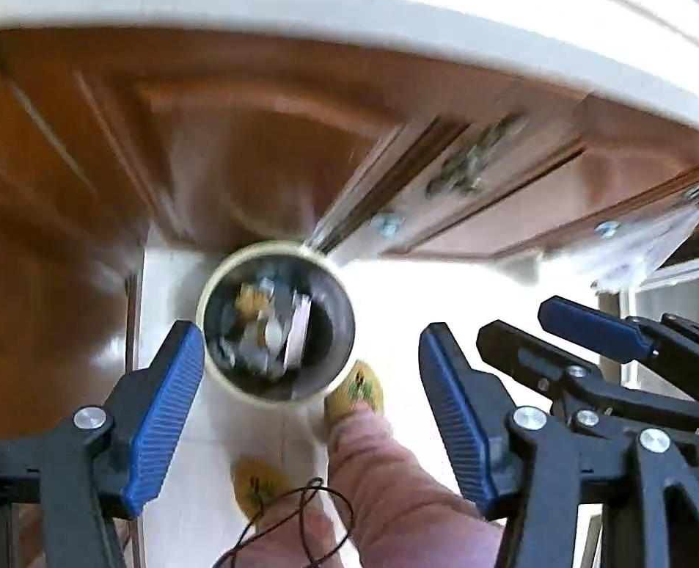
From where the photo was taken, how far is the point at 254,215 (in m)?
0.52

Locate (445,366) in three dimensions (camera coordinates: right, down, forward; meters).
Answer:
(0.021, 0.018, 0.098)

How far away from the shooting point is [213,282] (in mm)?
625

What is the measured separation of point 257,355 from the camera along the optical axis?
79.6 centimetres

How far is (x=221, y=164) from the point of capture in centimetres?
34.9

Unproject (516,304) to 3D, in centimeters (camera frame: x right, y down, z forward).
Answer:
(37.4, 5.5, 97.1)

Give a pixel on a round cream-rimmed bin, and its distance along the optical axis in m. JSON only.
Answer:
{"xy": [334, 327], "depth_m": 0.729}

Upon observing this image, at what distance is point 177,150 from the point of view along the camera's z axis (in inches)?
12.66

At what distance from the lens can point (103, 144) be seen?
29.7 cm

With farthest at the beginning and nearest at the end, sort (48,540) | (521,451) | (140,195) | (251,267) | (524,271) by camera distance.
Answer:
(524,271) → (251,267) → (140,195) → (521,451) → (48,540)

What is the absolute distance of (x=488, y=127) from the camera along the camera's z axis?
0.27 m

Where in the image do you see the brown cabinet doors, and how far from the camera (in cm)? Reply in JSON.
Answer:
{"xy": [46, 261], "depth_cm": 32.9}

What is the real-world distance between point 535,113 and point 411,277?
671 millimetres

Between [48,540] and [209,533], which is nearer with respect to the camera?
[48,540]

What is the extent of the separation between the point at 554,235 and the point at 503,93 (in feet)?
1.72

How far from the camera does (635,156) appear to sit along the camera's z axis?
1.142ft

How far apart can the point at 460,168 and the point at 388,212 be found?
147mm

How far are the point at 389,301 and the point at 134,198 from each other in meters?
0.56
